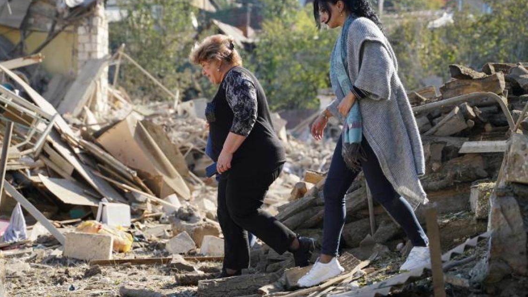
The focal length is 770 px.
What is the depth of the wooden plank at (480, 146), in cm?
541.4
